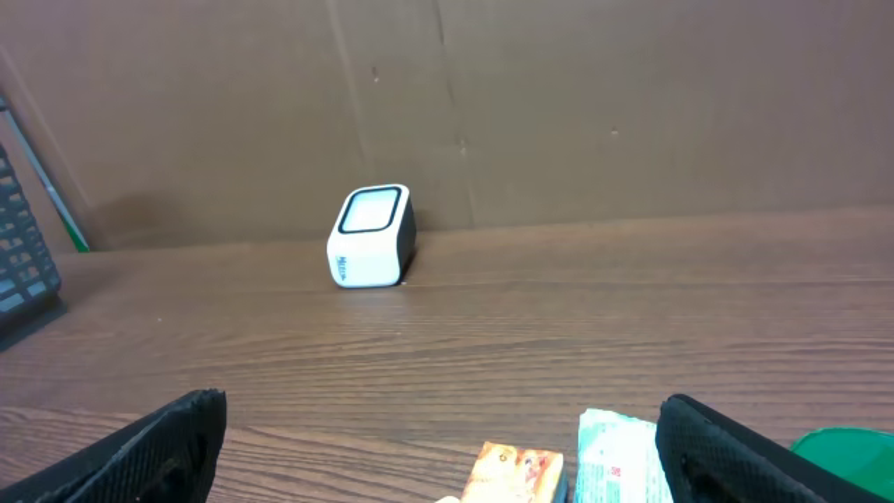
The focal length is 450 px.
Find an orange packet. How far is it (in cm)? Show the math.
Pixel: (517, 475)
Edge pixels: (471, 472), (565, 472)
Apparent size = 565 - 471 = 94 px
Real size: about 5.4 cm
Depth = focal length * real size / apparent size = 450 * 5.4 / 94 = 25.9 cm
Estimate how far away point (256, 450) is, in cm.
34.6
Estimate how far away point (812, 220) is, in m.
0.507
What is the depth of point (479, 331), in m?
0.433
